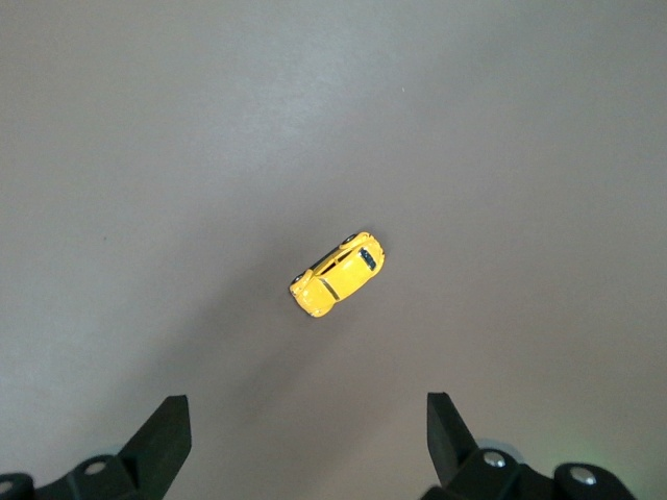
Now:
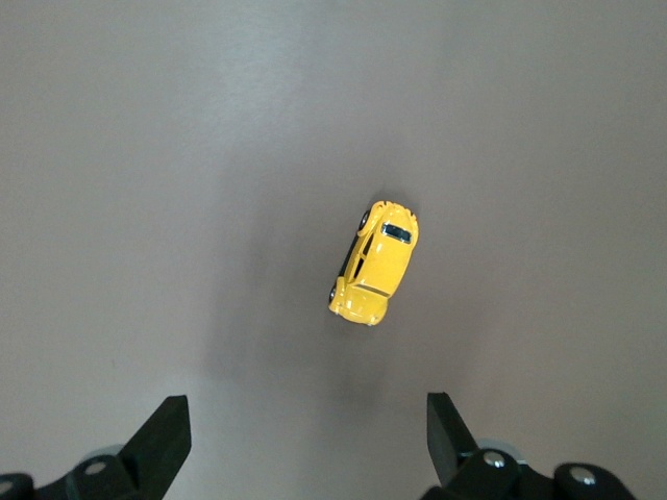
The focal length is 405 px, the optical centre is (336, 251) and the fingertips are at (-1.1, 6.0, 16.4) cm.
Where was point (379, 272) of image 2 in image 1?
[340, 279]
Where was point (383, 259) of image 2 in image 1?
[348, 272]
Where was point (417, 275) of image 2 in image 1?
[368, 289]
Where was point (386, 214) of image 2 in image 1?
[366, 242]
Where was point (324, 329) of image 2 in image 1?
[276, 302]
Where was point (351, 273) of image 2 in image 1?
[321, 270]
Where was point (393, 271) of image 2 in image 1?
[351, 283]
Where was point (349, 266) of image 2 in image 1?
[322, 264]
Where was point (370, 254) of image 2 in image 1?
[341, 264]
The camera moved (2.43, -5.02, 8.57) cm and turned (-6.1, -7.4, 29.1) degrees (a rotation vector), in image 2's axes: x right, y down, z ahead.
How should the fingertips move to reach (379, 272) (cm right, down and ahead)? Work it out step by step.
Same point in image 1: (340, 279)
Lens distortion: small
Without the rotation = (340, 279) rotated by (6.1, 7.4, -29.1) degrees = (393, 219)
Parallax in y = 219 − 272 = -53 px
Pixels from centre = 219 − 251 = -32 px
Depth = (focal length × move down − pixels from centre × move ahead) ÷ parallax = (405 × (-5.02) − (-32) × 8.57) ÷ (-53) = (-2033.1 − (-274.24)) ÷ (-53) = -1758.86 ÷ (-53) = 33.2 cm
Right of the camera = (x − centre x) × depth ÷ focal length = (379 − 336) × 33.2 ÷ 405 = 3.5 cm
Down from the camera = (y − centre y) × depth ÷ focal length = (272 − 251) × 33.2 ÷ 405 = 1.7 cm
Offset = (right, down, depth) − fingertips = (3.5, 1.7, 33.2) − (-1.1, 6.0, 16.4) = (4.6, -4.3, 16.8) cm
Between the fingers? no
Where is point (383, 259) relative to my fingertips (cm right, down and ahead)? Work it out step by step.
Same point in image 1: (348, 272)
Lens distortion: small
Without the rotation = (348, 272) rotated by (6.1, 7.4, -29.1) degrees = (397, 209)
Parallax in y = 209 − 259 = -50 px
Pixels from centre = 209 − 251 = -42 px
Depth = (focal length × move down − pixels from centre × move ahead) ÷ parallax = (405 × (-5.02) − (-42) × 8.57) ÷ (-50) = (-2033.1 − (-359.94)) ÷ (-50) = -1673.16 ÷ (-50) = 33.5 cm
Right of the camera = (x − centre x) × depth ÷ focal length = (383 − 336) × 33.5 ÷ 405 = 3.9 cm
Down from the camera = (y − centre y) × depth ÷ focal length = (259 − 251) × 33.5 ÷ 405 = 0.7 cm
Offset = (right, down, depth) − fingertips = (3.9, 0.7, 33.5) − (-1.1, 6.0, 16.4) = (5.0, -5.3, 17.1) cm
Between the fingers? no
